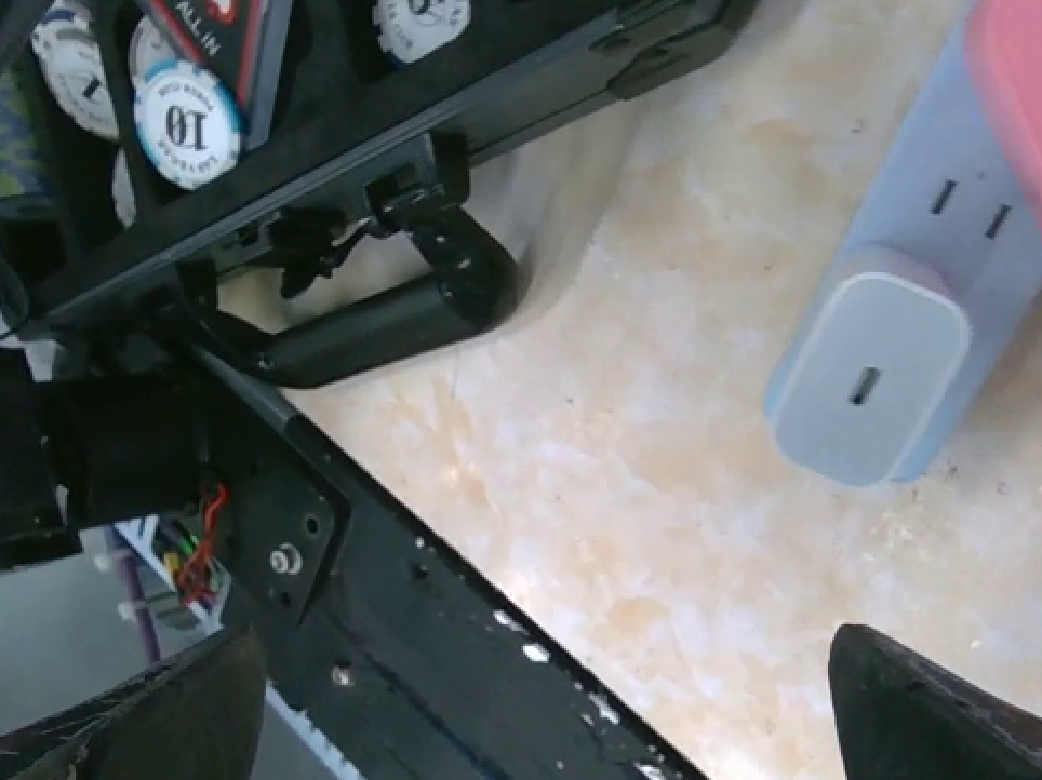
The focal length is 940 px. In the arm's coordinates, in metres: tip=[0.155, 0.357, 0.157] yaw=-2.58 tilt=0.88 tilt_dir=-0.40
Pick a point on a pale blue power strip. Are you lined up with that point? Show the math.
Pale blue power strip: pixel (939, 331)
Spot straight below the gripper: (843, 508)
Error right in the picture ~ 0.039 m
Error up in the picture ~ 0.050 m
Picture right, in the arm's axes = (cos(yaw), sin(yaw)) = (cos(-2.58), sin(-2.58)) = (-0.846, -0.533)
Picture up, in the arm's axes = (-sin(yaw), cos(yaw)) = (0.533, -0.846)
Move = error right * picture right + error up * picture up = 0.039 * (-0.846, -0.533) + 0.050 * (0.533, -0.846) = (-0.006, -0.063) m
Goal = tip + move = (0.155, 0.357) + (-0.006, -0.063) = (0.149, 0.294) m
Distance to move = sqrt((-0.006)**2 + (-0.063)**2) = 0.063 m
Lined up (within 0.02 m)? 0.063 >= 0.02, so no
